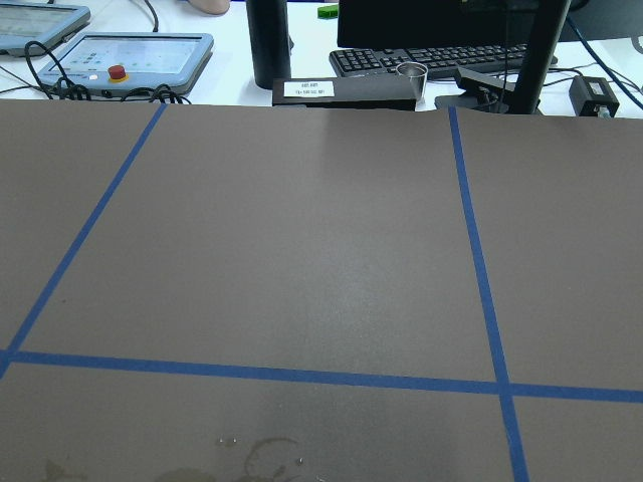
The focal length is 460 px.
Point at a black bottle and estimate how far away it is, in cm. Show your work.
Location: (271, 44)
Opposite edges: (251, 45), (289, 40)
Apparent size = sqrt((289 - 251)**2 + (45 - 40)**2) = 38 px
Physical size ~ 6.8 cm
Depth = focal length * physical size / apparent size = 460 * 6.8 / 38 = 82.3 cm
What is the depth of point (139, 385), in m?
0.362
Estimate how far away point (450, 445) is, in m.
0.328
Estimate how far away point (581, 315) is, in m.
0.402
